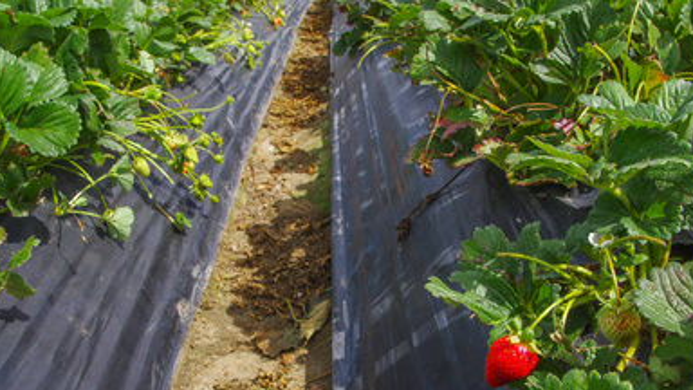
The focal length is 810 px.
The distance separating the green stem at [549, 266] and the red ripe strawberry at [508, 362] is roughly 8.1 centimeters.
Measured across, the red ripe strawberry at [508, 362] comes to 3.3 centimeters.
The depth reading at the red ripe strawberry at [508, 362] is 50.0 centimeters.
